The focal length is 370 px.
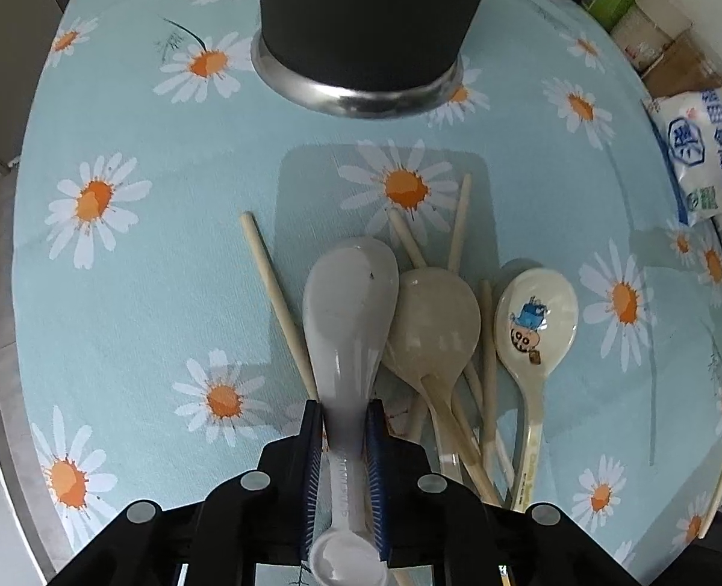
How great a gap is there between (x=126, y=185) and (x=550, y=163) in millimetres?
216

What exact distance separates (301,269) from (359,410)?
0.198ft

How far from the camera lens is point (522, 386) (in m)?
0.14

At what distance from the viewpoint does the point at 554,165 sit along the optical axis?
0.581 feet

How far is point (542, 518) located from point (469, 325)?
0.08 meters

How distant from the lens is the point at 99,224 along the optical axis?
139 millimetres

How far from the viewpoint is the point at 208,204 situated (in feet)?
0.48

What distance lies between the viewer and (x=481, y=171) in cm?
16.8

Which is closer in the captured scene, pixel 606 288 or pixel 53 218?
pixel 53 218

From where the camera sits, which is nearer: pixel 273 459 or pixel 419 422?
pixel 273 459

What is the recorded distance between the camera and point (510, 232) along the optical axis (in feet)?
0.53

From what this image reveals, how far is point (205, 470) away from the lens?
0.12 meters

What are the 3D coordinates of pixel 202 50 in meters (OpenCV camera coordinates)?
(-0.089, -0.143, 0.169)

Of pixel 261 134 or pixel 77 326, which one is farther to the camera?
pixel 261 134

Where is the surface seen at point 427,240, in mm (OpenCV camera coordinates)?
(28, -22, 155)

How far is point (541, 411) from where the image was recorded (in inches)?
5.32

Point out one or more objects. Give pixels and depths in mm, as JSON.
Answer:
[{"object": "daisy tablecloth", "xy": [115, 291], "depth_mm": 133}, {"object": "beige spoon", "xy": [437, 320], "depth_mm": 128}, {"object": "cartoon-printed spoon", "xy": [533, 320], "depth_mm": 149}, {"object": "white ceramic spoon", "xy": [347, 302], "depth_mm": 123}, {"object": "tall black utensil cup", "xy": [375, 7], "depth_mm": 112}]

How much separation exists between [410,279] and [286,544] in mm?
97
